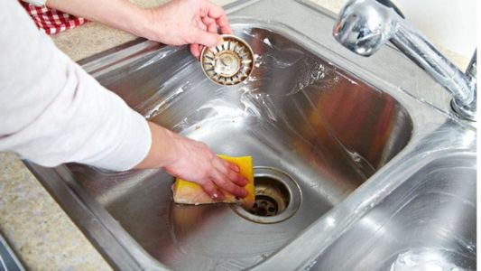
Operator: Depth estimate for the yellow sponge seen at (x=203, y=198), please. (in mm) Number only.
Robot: 922
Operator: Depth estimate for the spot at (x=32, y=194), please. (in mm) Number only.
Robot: 732
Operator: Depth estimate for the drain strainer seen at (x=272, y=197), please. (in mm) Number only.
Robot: 999
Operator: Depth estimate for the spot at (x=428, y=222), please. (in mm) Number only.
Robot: 871
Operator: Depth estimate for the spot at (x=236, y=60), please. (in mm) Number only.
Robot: 989
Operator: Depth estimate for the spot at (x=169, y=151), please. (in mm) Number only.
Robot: 784
